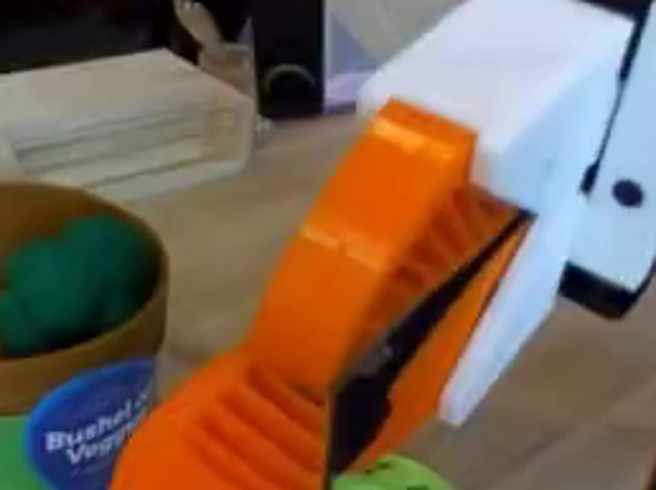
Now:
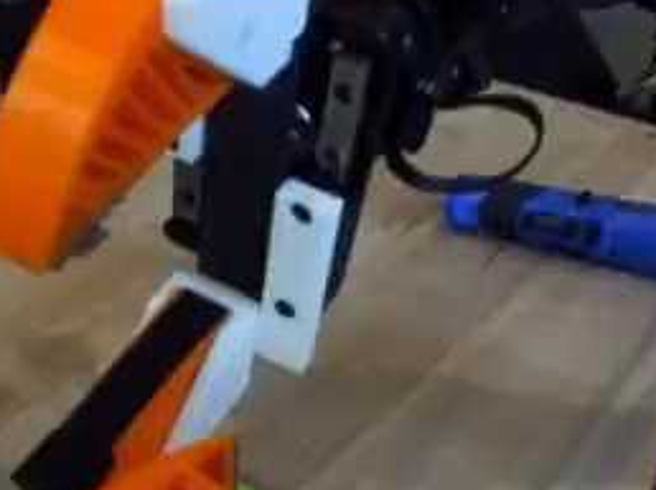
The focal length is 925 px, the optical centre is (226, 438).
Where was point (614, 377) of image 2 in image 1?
out of view
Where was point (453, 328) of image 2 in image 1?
out of view
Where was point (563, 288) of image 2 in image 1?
out of view
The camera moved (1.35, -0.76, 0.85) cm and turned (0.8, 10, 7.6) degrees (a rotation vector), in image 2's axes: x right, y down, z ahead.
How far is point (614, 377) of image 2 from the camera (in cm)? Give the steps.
In image 1: out of view, so can't triangulate
Depth: about 53.0 cm
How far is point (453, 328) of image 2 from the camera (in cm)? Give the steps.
In image 1: out of view, so can't triangulate
Depth: about 56.1 cm
